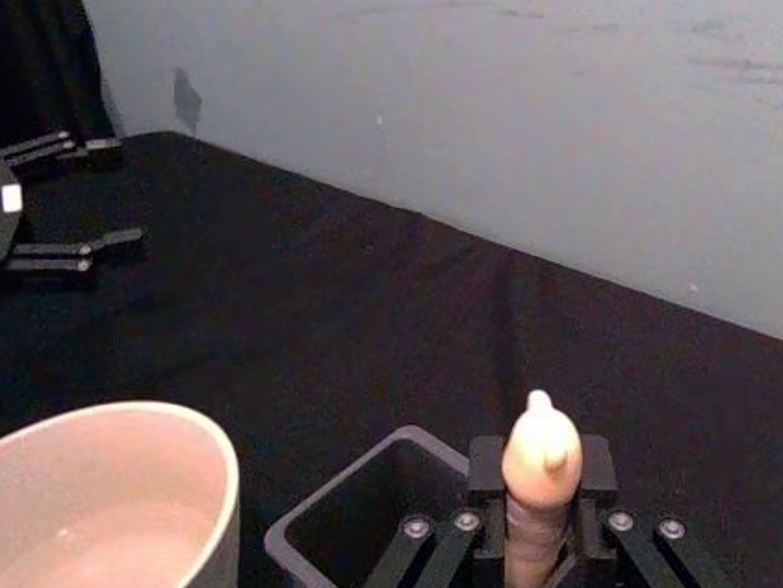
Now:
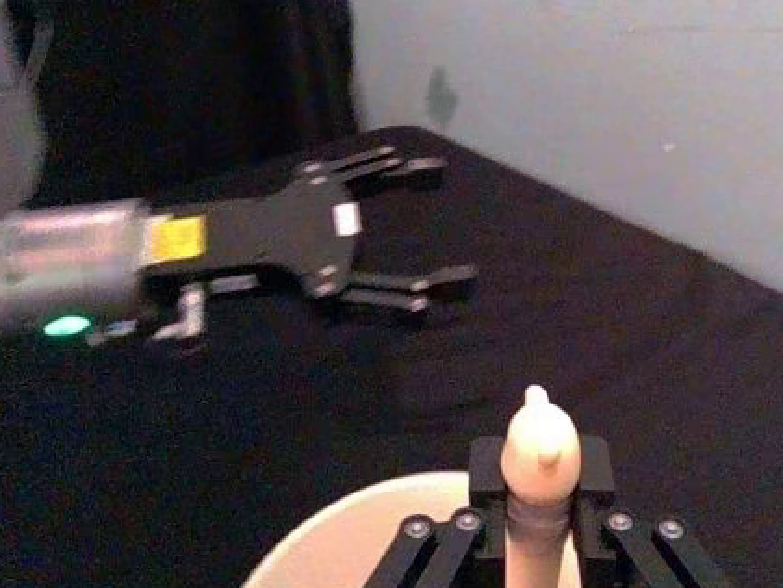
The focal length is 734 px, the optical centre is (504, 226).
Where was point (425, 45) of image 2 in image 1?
[163, 48]
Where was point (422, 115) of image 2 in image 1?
[173, 119]
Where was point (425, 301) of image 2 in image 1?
[91, 262]
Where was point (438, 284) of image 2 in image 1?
[107, 246]
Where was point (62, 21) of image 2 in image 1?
out of view
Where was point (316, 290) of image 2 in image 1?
out of view
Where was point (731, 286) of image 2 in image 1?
[441, 238]
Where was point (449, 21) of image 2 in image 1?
[182, 22]
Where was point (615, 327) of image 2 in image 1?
[331, 283]
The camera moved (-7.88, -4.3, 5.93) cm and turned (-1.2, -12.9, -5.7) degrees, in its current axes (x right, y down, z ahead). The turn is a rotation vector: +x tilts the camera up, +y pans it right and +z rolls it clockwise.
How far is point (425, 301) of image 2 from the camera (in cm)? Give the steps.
Same point in image 1: (91, 262)
Lens distortion: small
With the camera's turn undone = (91, 262) rotated by (1.2, 12.9, 5.7) degrees = (286, 214)
Parallax in x = 286 - 425 = -139 px
Pixels from centre = 286 - 504 = -218 px
Depth = (focal length * move right - pixels from centre * move ahead) / parallax = (734 * (-7.88) - (-218) * 5.93) / (-139) = (-5783.92 - (-1292.74)) / (-139) = -4491.18 / (-139) = 32.3 cm
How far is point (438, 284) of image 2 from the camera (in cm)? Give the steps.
Same point in image 1: (107, 246)
Lens distortion: small
With the camera's turn undone = (107, 246) rotated by (1.2, 12.9, 5.7) degrees = (301, 201)
Parallax in x = 301 - 438 = -137 px
Pixels from centre = 301 - 504 = -203 px
Depth = (focal length * move right - pixels from centre * move ahead) / parallax = (734 * (-7.88) - (-203) * 5.93) / (-137) = (-5783.92 - (-1203.79)) / (-137) = -4580.13 / (-137) = 33.4 cm
